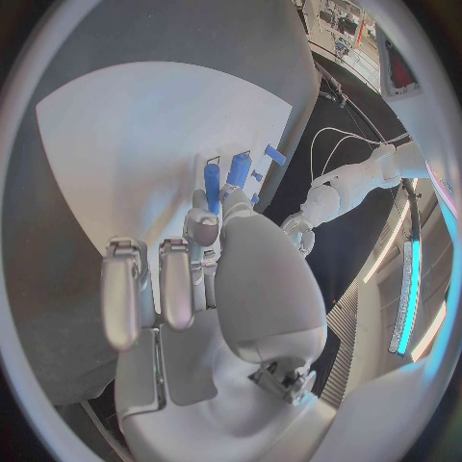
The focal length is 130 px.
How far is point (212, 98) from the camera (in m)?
0.090
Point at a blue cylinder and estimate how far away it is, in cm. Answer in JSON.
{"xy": [241, 164], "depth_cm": 14.3}
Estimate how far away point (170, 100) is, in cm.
6.7
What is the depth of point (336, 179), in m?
0.294
